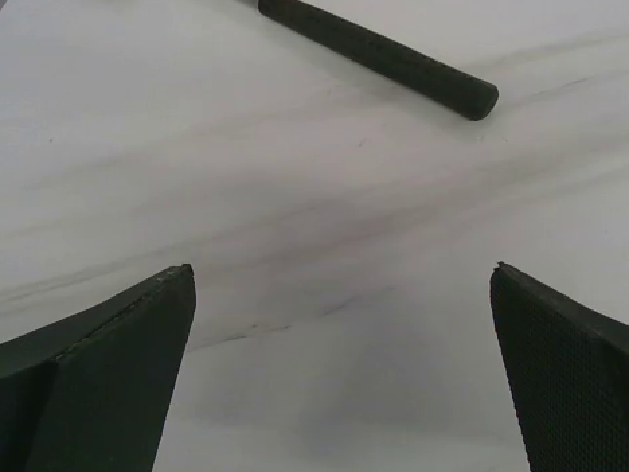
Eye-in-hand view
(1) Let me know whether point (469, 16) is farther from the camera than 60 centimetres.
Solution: No.
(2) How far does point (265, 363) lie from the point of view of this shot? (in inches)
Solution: 7.8
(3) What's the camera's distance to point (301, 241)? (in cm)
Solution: 21.7
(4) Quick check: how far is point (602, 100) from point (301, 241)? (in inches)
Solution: 6.0
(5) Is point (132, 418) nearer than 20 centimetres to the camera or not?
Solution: Yes.
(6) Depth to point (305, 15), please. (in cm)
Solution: 25.7
